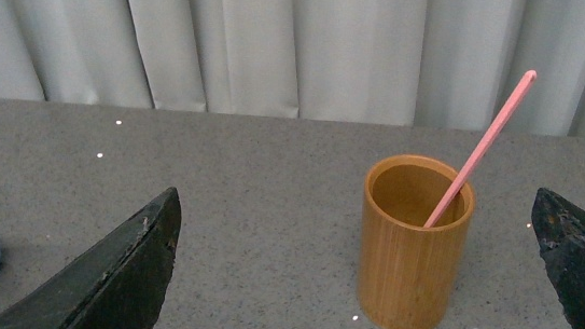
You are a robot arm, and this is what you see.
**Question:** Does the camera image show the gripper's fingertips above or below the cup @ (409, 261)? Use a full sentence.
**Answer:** In the camera image, the gripper's fingertips are above the cup @ (409, 261).

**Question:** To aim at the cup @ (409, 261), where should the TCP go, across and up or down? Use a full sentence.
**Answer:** Aiming the tool tip at the cup @ (409, 261) without moving forward requires 2.4 inches right and 7.3 inches down.

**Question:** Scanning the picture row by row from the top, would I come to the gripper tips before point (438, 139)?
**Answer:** No.

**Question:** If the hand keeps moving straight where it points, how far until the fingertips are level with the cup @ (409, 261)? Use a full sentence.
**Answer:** The approach depth from the fingertips to the cup @ (409, 261) is about 5.3 inches.

